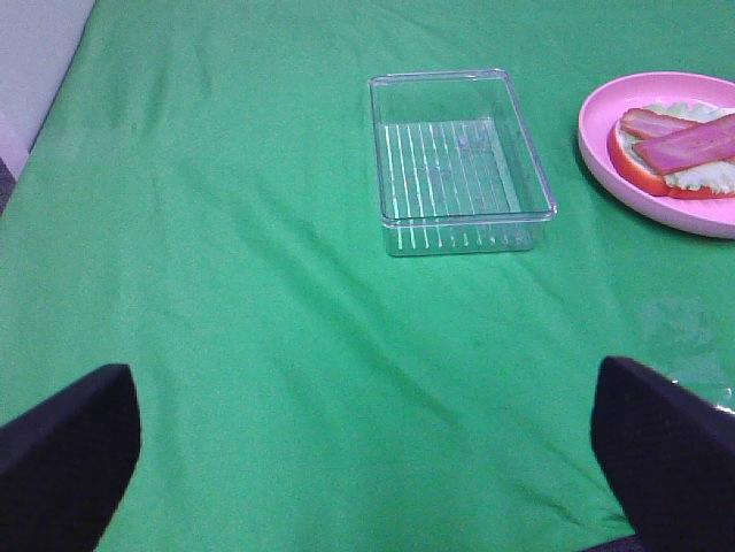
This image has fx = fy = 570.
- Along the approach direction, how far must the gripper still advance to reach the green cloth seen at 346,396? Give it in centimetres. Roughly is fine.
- ~22 cm
